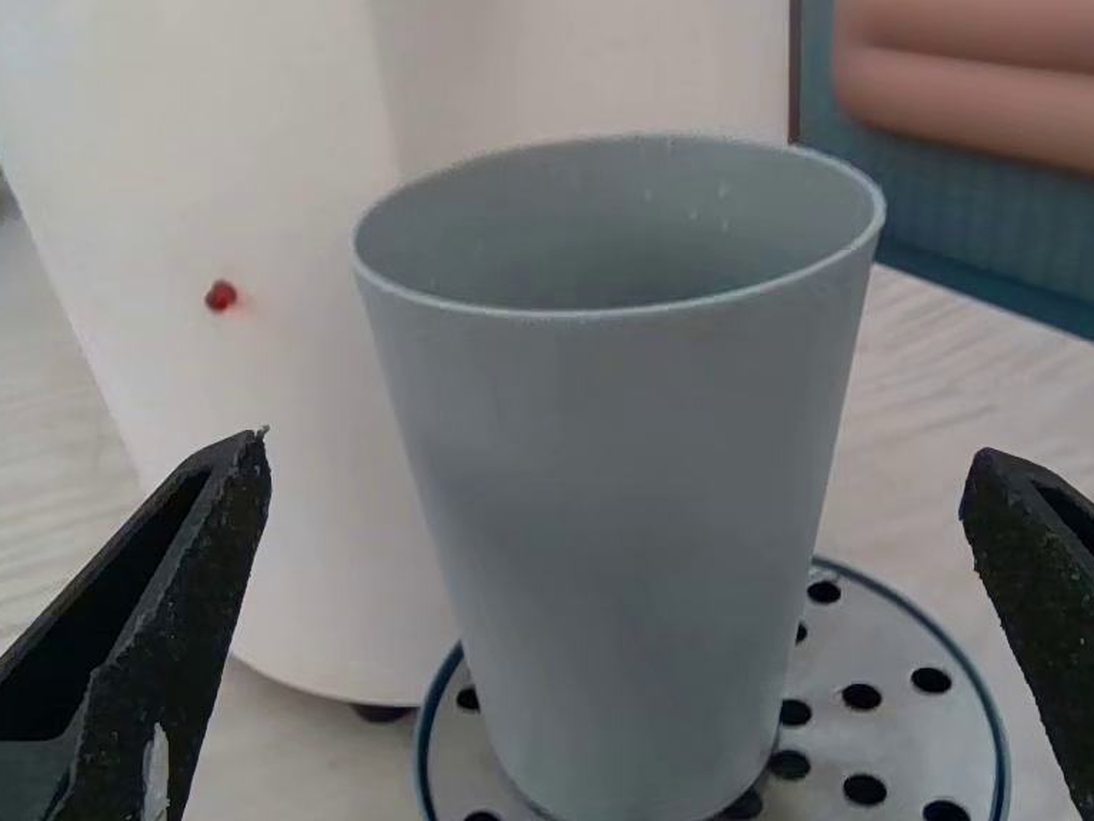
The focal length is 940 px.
Judging by the image, how wide do you think the grey-blue cup is? [centimeters] Tell me briefly.
Answer: Somewhere near 6.7 centimetres.
Please estimate the real-world length of the grey-blue cup, taking its longest visible dimension. [centimeters] Tell me briefly.
Answer: Around 12.1 centimetres long.
